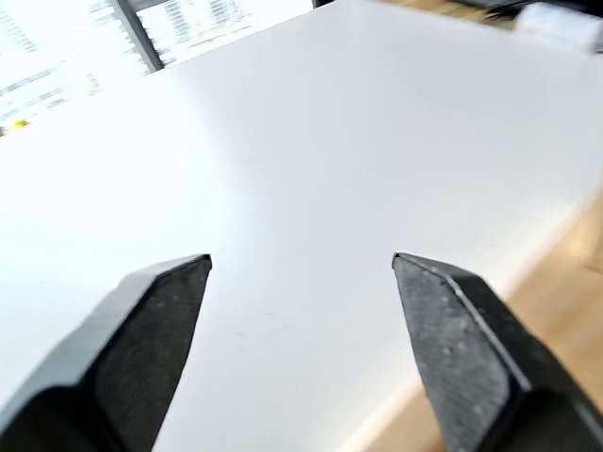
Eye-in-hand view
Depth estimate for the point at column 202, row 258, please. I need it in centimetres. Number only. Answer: 9.5
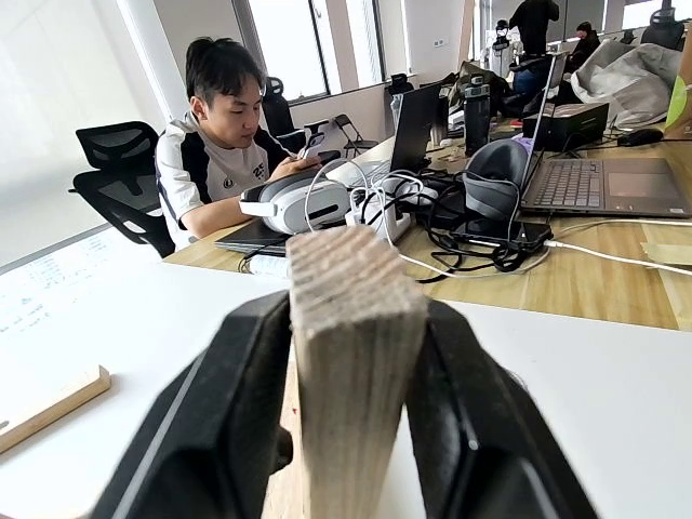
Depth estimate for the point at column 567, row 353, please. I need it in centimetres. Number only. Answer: 31.2
